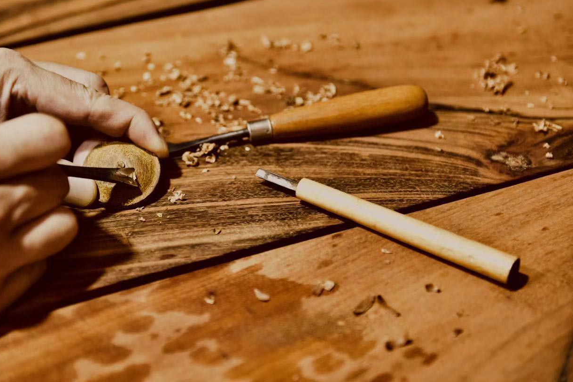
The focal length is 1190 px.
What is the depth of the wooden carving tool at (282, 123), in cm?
62.2
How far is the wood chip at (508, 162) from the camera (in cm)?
61.4
